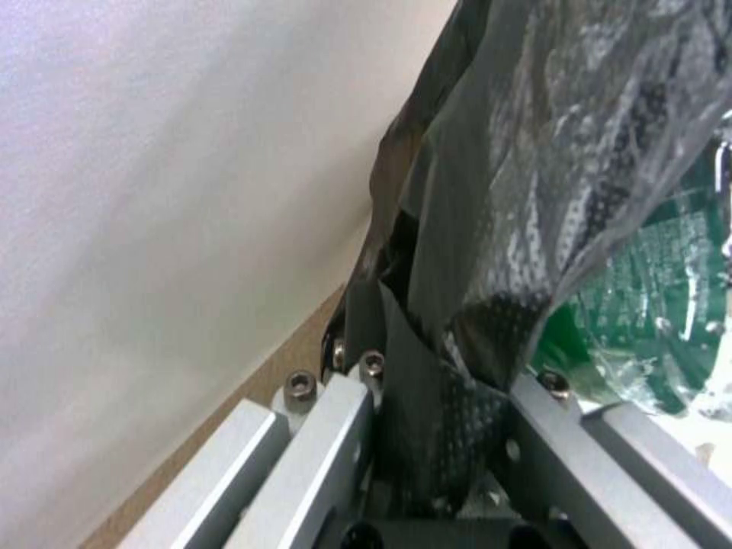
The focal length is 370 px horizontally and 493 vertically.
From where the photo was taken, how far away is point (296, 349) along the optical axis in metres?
0.402

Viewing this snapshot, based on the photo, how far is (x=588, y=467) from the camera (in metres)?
0.067

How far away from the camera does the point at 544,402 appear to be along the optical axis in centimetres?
8.1

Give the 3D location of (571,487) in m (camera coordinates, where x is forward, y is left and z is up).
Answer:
(0.066, -0.037, -0.029)

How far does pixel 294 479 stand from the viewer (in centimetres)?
6.7

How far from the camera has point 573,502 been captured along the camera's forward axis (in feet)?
0.217

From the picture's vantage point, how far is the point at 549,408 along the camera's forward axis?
7.9 centimetres

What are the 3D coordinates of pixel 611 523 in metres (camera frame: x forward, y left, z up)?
(0.060, -0.040, -0.030)

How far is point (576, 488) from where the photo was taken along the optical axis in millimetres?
65

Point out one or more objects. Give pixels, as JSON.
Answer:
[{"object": "bag", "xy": [534, 153]}]

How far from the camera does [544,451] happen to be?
2.85 inches
